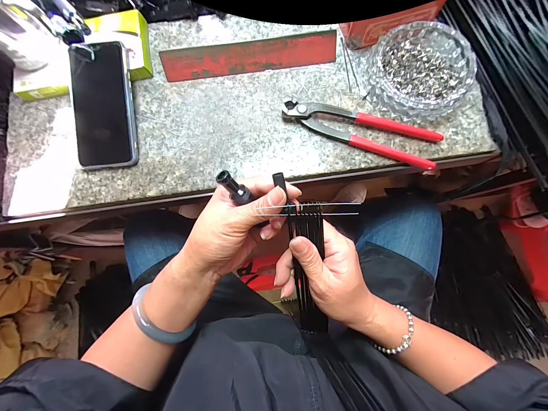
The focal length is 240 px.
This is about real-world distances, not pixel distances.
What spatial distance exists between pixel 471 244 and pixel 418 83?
94.5 centimetres

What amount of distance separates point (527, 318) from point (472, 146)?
110.9 cm

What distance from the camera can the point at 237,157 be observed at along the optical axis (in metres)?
0.307

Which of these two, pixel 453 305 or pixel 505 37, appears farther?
pixel 453 305

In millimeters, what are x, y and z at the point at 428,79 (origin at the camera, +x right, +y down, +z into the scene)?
(196, -159, 300)

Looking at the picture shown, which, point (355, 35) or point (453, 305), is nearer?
point (355, 35)

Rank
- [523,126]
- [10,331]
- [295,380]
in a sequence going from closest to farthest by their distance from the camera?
[295,380] < [523,126] < [10,331]

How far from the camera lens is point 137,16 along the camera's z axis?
1.060 feet

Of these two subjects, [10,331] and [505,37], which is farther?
[10,331]

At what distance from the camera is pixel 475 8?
0.301 m

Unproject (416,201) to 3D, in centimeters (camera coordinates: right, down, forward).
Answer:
(27.1, -0.7, 45.2)

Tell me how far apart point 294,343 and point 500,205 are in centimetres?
120.6

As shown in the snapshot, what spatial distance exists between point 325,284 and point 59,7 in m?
0.471

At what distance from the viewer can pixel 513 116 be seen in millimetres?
290

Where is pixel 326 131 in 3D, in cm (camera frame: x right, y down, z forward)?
(6.7, -9.4, 30.1)

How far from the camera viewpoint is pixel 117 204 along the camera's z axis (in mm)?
312

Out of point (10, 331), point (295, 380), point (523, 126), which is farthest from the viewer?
point (10, 331)

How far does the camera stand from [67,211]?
31.0cm

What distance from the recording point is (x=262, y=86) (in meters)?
0.324

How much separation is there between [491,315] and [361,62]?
115.7 cm

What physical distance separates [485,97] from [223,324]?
1.441ft

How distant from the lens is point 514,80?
0.290 metres

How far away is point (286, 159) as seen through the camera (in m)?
0.305
